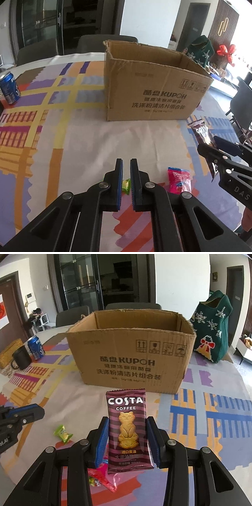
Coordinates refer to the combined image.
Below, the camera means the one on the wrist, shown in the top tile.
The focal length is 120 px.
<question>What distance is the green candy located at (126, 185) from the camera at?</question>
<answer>0.179m</answer>
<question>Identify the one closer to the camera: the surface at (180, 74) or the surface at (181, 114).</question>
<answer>The surface at (180, 74)</answer>
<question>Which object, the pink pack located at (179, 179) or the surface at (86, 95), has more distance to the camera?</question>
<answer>The surface at (86, 95)</answer>
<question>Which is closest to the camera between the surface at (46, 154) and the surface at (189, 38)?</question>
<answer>The surface at (46, 154)</answer>
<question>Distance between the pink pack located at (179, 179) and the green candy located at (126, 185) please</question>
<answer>0.096m</answer>
